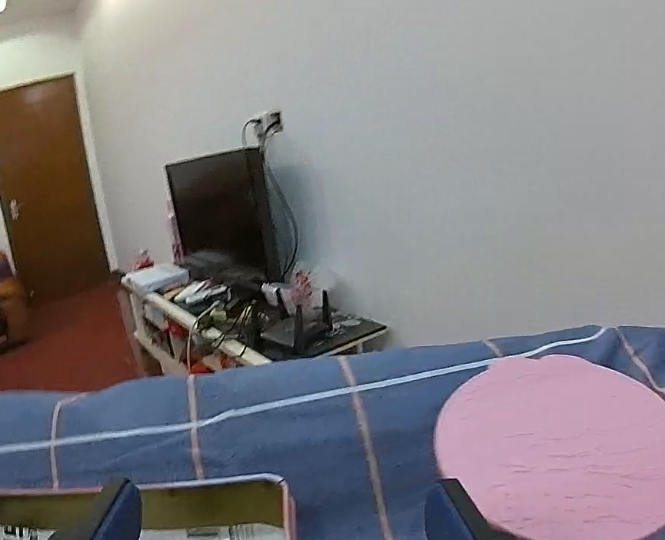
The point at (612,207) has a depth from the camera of 0.77 meters.
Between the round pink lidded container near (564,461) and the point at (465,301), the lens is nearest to the round pink lidded container near (564,461).
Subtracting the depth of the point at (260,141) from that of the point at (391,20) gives -0.54 meters.
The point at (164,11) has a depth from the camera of 2.06 meters.
